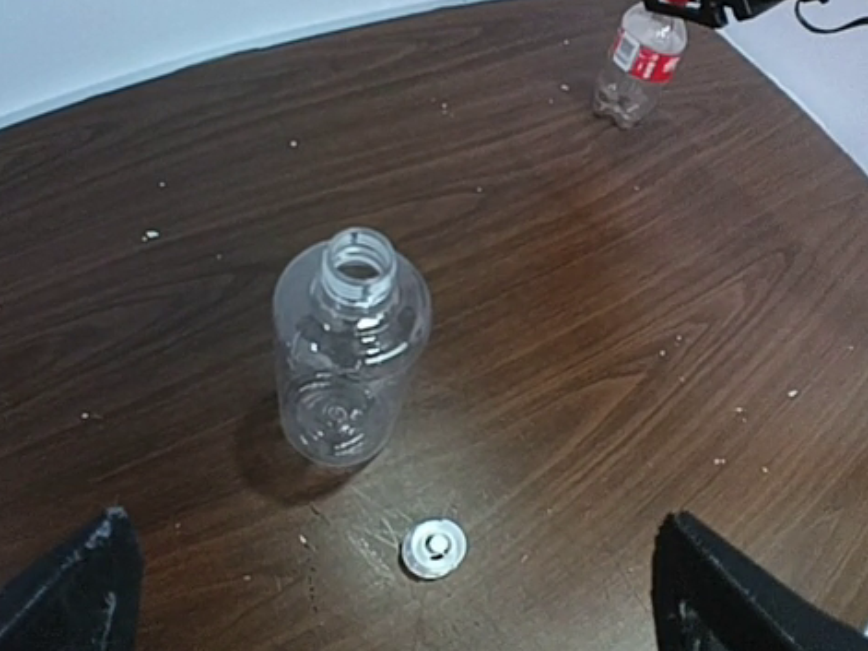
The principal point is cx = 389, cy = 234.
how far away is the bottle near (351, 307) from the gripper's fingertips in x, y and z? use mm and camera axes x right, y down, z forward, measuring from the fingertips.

(-16, -26, 138)

